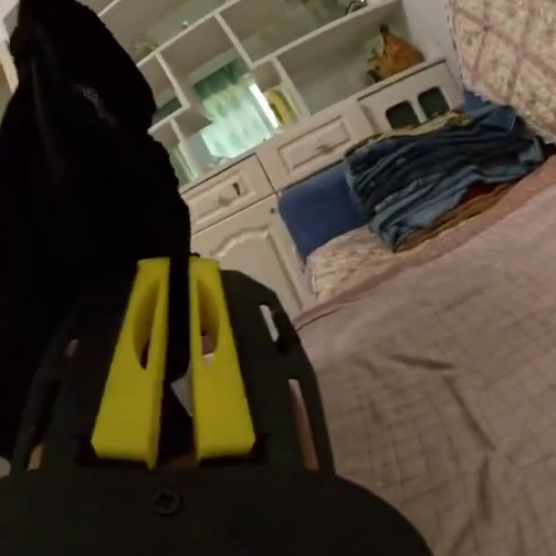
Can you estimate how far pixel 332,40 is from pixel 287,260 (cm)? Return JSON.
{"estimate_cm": 135.0}

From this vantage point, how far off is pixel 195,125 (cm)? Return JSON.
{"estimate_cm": 185.1}

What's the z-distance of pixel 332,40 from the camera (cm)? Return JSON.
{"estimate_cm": 156.4}

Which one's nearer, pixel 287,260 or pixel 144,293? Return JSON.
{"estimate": "pixel 144,293"}

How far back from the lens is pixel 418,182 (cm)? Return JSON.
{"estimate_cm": 79.7}

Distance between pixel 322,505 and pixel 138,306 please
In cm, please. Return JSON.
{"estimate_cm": 7.1}

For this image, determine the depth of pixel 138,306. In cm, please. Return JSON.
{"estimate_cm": 8.6}

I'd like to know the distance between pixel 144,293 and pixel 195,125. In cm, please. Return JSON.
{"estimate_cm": 208.3}

